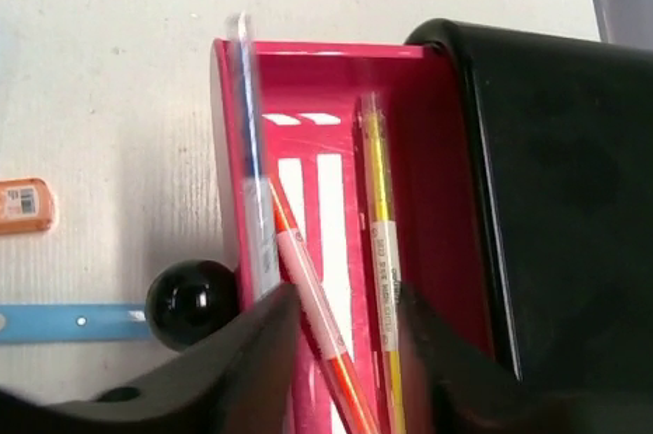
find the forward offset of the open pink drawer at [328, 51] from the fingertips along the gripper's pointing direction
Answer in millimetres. 95 mm.
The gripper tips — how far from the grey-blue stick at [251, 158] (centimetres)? 5.5 cm.
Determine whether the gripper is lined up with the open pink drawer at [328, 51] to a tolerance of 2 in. Yes.
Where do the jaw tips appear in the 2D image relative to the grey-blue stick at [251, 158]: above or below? Below.
